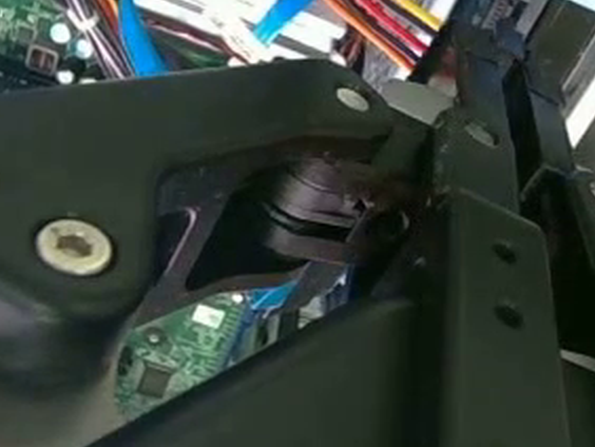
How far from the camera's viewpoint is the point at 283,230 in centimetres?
11.0

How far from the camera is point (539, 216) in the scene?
4.95 inches

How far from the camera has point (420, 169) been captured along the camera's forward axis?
0.369ft

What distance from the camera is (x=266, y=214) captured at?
0.11 meters

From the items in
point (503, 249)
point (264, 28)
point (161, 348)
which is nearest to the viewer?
point (503, 249)

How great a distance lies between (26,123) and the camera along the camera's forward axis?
8.3cm

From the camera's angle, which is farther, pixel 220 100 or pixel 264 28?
pixel 264 28

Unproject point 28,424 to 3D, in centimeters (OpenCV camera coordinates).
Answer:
(-2.0, 1.5, 7.0)

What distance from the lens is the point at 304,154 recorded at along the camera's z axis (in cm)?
10.3

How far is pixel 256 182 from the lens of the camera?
0.11m

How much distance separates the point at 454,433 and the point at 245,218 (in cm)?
5.1

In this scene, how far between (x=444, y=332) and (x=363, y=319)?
10 millimetres

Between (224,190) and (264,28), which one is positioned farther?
(264,28)

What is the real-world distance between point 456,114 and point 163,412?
0.221 ft

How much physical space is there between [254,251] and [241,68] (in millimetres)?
23

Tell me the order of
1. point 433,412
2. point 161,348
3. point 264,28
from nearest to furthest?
1. point 433,412
2. point 264,28
3. point 161,348

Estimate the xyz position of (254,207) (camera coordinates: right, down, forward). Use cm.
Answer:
(-0.5, -0.2, 11.0)

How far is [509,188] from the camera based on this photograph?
0.351 ft

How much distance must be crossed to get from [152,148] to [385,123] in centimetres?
3.6

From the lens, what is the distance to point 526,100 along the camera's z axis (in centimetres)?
14.0

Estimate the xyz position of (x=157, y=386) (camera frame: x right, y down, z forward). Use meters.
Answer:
(-0.069, 0.081, 0.450)
